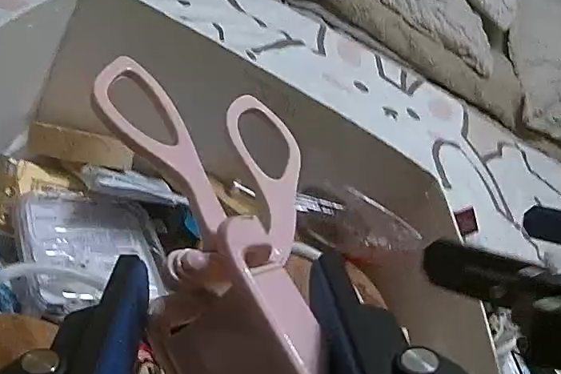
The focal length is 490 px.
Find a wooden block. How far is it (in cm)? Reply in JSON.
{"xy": [54, 141], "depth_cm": 26.5}
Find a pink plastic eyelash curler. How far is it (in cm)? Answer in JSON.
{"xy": [236, 340], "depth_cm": 9.5}
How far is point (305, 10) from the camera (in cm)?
78.6
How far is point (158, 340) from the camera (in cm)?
11.0
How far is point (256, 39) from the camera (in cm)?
61.4
